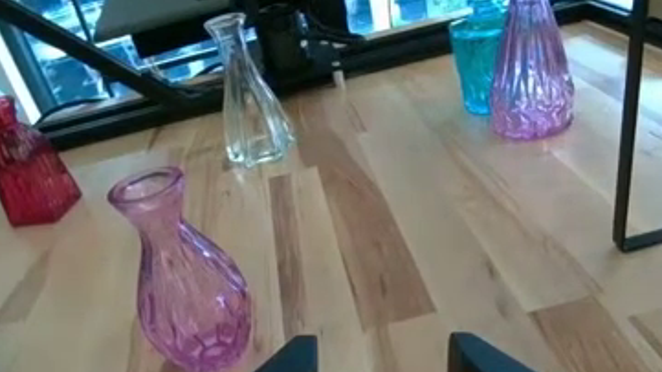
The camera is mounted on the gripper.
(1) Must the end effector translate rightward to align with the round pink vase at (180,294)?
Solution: no
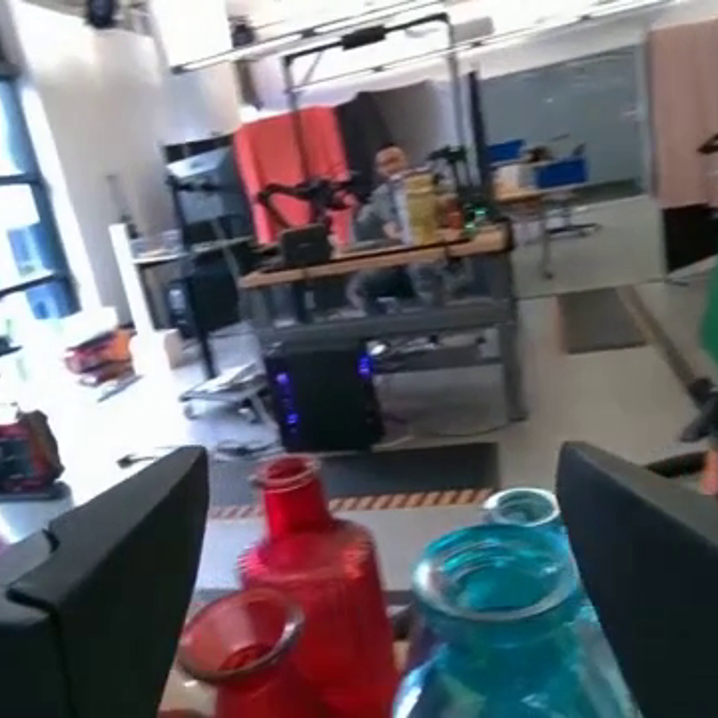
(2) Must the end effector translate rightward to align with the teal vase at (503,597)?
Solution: yes
